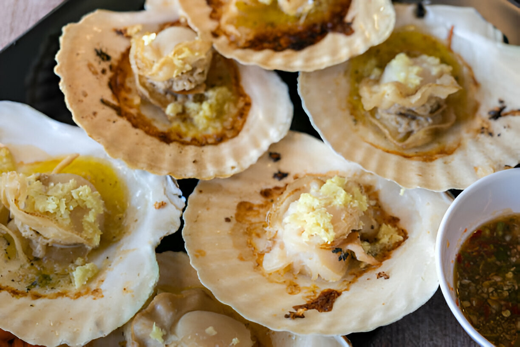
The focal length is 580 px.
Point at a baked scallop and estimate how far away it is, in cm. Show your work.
Pixel: (313, 242)
Opposite edges: (185, 225), (432, 256)
Size in pixels = √((432 - 185)² + (256 - 225)²) = 249 px
Actual size ≈ 10.0 cm
Depth = focal length · actual size / size in pixels = 580 · 10.0 / 249 = 23.3 cm
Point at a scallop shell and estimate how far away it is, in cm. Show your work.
Pixel: (276, 298)
Opposite edges: (185, 227), (434, 267)
Size in pixels = √((434 - 185)² + (267 - 227)²) = 252 px
Actual size ≈ 10.1 cm
Depth = focal length · actual size / size in pixels = 580 · 10.1 / 252 = 23.2 cm
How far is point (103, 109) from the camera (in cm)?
24.8
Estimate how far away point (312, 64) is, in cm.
25.6
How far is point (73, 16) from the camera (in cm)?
27.7
